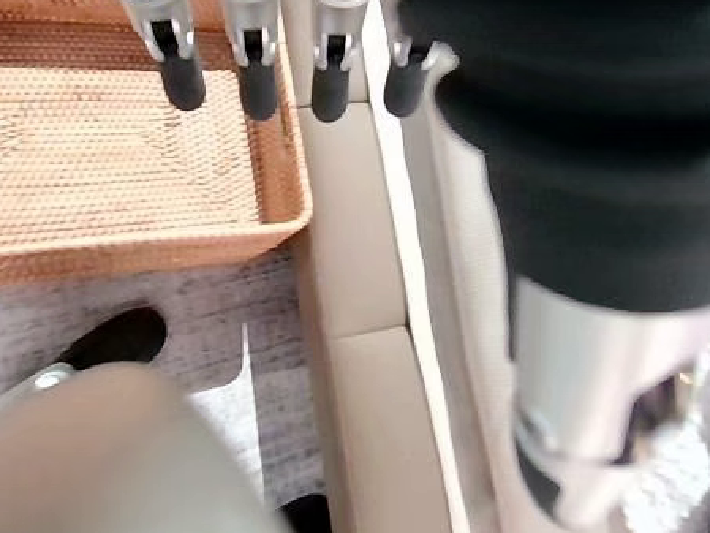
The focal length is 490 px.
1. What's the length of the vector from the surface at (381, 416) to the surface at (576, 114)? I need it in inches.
16 inches
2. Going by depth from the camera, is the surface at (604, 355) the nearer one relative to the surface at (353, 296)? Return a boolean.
true
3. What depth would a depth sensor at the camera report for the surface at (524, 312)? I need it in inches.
3 inches
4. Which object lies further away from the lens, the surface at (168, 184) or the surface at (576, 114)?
the surface at (168, 184)
